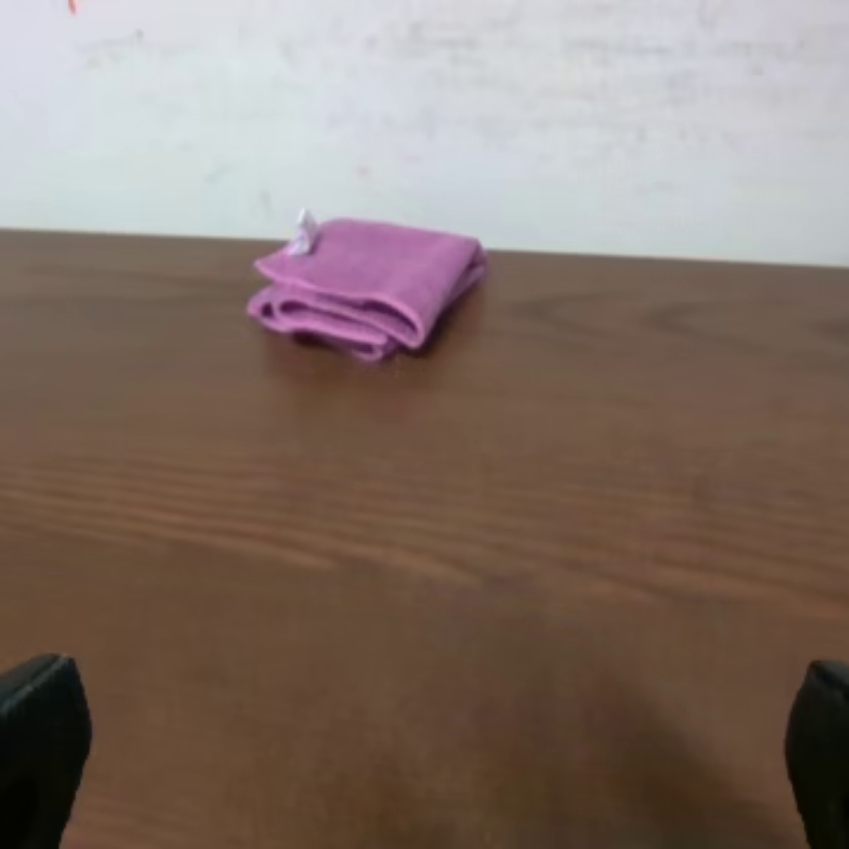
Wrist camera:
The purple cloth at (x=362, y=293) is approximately 12 centimetres in width.
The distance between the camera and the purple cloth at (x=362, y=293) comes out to 45 centimetres.
